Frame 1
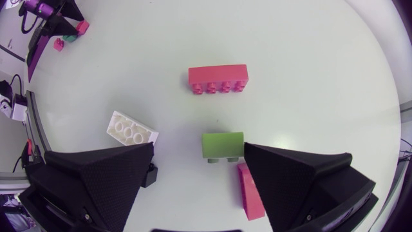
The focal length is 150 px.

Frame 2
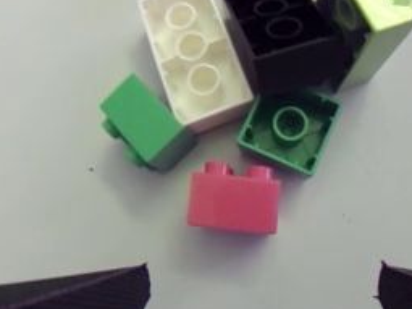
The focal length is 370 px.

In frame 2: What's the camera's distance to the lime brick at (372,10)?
The depth is 98 mm.
